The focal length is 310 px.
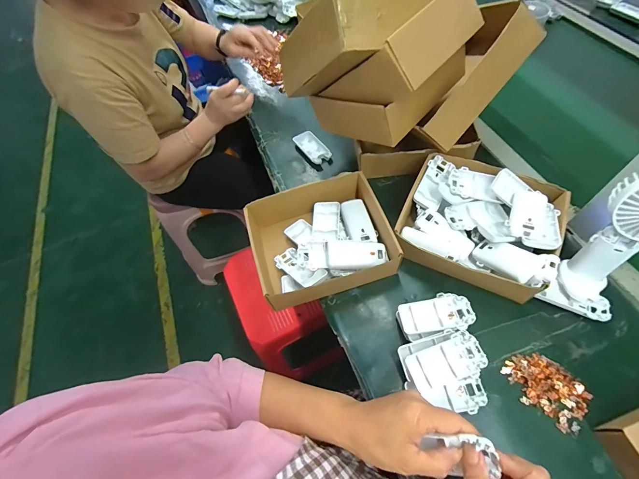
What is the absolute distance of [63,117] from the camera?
189.9 cm

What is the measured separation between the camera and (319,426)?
0.331m

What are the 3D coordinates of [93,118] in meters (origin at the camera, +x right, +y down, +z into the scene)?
(-0.452, -0.242, 0.627)

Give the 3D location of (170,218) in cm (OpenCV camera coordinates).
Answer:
(-48.2, -6.7, 101.6)

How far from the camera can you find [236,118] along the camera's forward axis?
0.715 metres

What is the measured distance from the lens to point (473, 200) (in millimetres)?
508

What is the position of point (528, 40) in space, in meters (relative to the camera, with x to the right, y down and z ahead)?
(0.294, -0.280, 0.440)

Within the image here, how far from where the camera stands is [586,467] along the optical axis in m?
0.356

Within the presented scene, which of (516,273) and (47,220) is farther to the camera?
(47,220)

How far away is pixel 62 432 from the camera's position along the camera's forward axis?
0.601ft

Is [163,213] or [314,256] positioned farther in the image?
[163,213]

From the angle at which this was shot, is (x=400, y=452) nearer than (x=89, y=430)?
No

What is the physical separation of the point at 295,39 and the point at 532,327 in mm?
532

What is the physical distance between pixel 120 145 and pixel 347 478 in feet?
2.463

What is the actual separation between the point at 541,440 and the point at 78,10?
3.159 feet

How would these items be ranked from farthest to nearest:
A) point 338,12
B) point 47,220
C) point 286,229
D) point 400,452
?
1. point 47,220
2. point 286,229
3. point 338,12
4. point 400,452

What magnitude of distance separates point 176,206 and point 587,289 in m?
1.015

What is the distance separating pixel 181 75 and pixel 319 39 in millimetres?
532

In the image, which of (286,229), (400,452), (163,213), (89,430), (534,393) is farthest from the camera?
(163,213)

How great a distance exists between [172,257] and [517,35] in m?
1.456

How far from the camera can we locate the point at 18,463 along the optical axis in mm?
165

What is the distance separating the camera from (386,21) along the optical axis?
376mm

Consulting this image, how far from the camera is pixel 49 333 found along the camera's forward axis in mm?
1438
